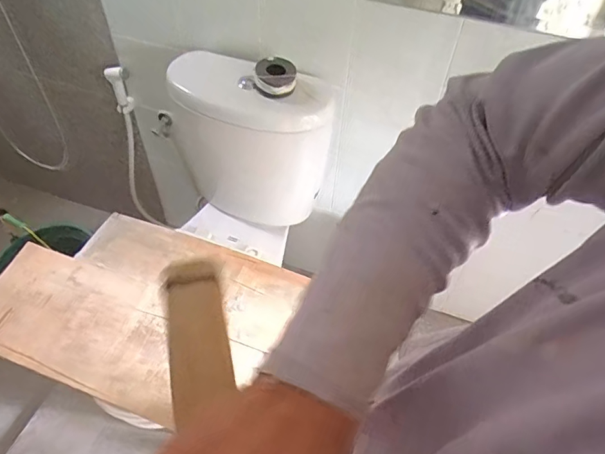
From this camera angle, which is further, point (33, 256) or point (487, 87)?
point (33, 256)

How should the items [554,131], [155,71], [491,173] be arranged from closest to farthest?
[554,131] → [491,173] → [155,71]

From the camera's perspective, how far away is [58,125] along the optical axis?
1.364m

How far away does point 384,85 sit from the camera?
1088 millimetres

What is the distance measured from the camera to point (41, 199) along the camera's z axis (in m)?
1.755

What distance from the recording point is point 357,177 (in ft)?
4.230

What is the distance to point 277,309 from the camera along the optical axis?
1.020 meters

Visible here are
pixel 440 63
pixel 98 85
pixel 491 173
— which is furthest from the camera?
pixel 98 85

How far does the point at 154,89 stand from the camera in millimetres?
1150

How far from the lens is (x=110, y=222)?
1132 millimetres

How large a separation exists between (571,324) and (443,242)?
0.089 metres

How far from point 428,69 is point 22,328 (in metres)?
1.020

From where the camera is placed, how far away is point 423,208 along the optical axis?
0.269 meters

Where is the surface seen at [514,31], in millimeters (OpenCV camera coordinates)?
(373, -346, 819)

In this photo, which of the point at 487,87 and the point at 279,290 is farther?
the point at 279,290

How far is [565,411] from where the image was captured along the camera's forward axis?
0.179 metres

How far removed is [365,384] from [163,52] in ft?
3.400

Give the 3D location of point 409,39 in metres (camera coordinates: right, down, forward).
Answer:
(0.213, -0.373, 0.925)

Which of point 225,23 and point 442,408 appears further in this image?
point 225,23

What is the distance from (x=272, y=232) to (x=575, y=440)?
3.474ft

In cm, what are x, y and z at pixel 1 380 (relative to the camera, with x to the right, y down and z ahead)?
(-88.5, 45.1, 136.6)

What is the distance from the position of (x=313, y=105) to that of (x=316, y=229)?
0.630 meters

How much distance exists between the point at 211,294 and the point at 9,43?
1196mm
